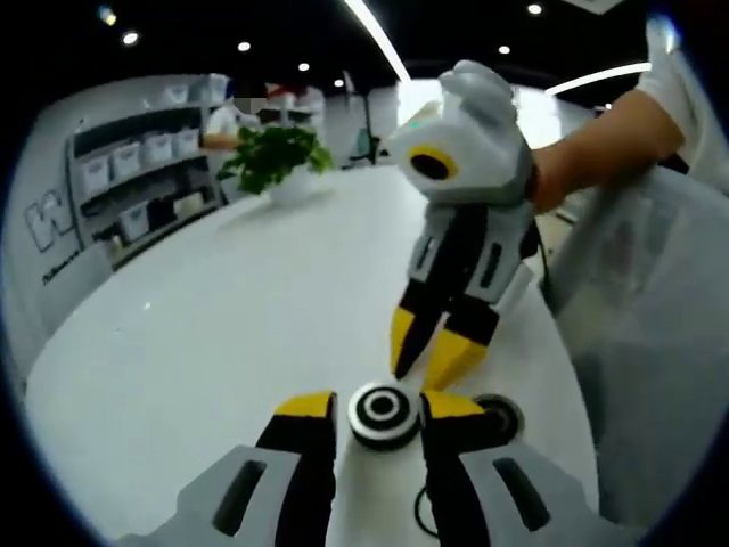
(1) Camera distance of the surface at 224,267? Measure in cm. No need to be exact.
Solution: About 37 cm.
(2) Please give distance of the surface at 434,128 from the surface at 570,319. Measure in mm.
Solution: About 228 mm.
